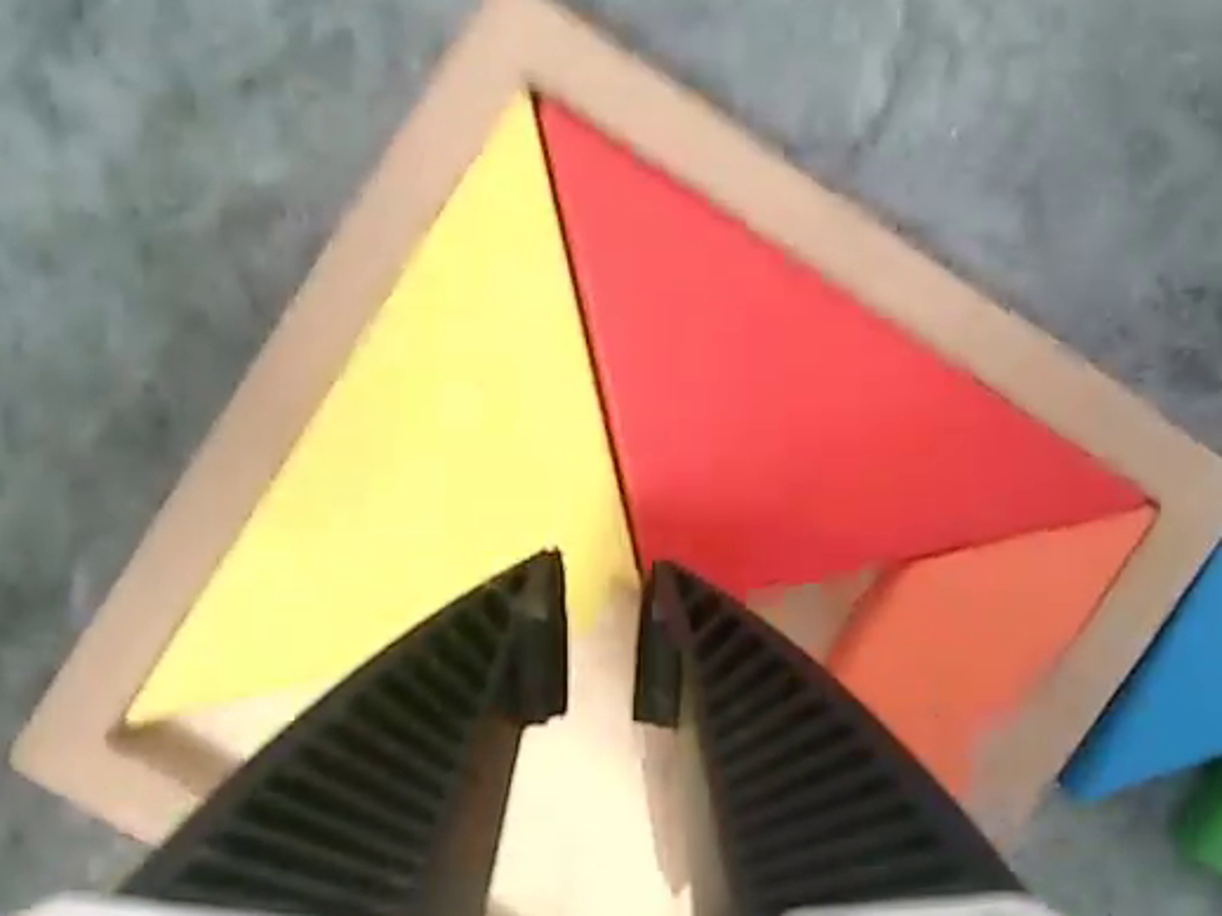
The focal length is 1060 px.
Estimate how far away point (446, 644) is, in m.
0.104
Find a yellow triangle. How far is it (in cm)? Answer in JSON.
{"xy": [453, 455], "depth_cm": 13.7}
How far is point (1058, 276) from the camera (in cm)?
14.9
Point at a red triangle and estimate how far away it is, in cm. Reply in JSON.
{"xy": [799, 443], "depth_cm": 13.8}
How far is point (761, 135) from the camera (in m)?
0.145
